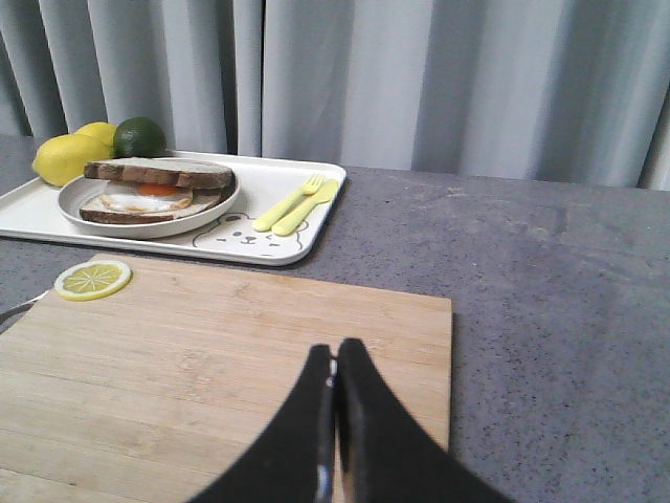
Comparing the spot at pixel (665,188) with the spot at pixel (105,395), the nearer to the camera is the spot at pixel (105,395).
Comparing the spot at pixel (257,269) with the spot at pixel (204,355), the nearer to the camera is the spot at pixel (204,355).
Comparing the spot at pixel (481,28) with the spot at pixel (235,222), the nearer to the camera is the spot at pixel (235,222).
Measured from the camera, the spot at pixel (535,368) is 14.9 inches away.
